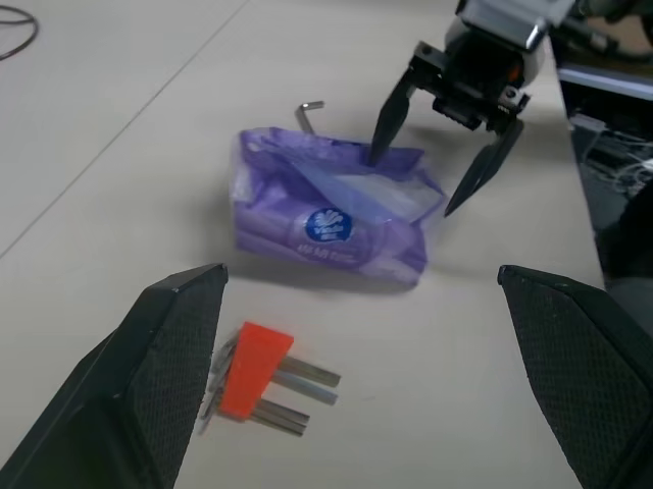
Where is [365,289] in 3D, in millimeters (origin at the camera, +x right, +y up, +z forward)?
(24, -25, 250)

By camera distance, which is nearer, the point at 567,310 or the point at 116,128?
the point at 567,310

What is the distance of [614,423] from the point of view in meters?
0.063

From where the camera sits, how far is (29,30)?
1.402ft

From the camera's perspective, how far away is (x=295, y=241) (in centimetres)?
23.6

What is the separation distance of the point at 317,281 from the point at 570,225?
19.5 cm

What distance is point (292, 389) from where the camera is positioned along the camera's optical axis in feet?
0.688

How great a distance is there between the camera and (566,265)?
0.271 metres

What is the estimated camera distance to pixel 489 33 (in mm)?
219

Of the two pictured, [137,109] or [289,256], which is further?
[137,109]

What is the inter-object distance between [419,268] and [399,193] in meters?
0.047

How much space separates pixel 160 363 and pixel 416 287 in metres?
0.206

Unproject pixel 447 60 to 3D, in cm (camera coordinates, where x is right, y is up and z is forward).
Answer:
(7.7, 12.0, 25.4)

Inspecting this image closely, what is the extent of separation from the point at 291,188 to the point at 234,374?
0.111m

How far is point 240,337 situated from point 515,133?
20.5 centimetres

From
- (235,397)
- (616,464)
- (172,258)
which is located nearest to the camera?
(616,464)

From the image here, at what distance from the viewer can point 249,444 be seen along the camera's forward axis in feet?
0.630

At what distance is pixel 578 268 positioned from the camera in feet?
0.885

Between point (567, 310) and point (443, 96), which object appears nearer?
point (567, 310)

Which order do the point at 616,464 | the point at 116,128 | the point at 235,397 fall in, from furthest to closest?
the point at 116,128, the point at 235,397, the point at 616,464

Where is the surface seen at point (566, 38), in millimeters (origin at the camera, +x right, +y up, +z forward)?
(136, 120, 225)

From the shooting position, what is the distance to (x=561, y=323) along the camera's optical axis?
0.076 m

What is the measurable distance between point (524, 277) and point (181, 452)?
80 millimetres
